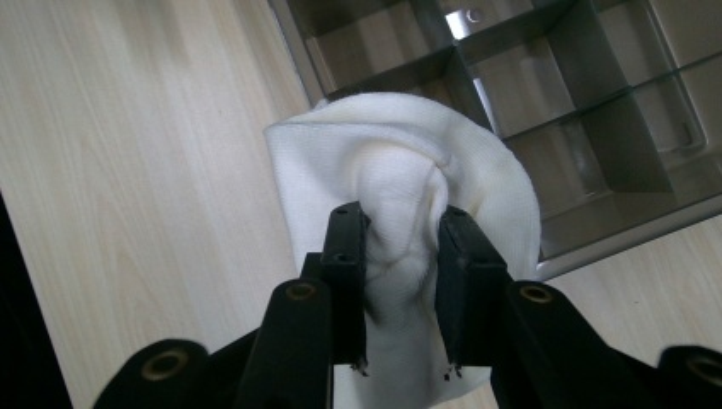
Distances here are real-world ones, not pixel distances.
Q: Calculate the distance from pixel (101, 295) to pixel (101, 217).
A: 5.5 cm
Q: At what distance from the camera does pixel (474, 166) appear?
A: 9.4 cm
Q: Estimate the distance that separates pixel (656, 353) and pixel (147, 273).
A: 34.7 cm
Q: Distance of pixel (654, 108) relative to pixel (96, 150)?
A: 38.6 cm
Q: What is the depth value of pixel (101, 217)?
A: 26.1 cm
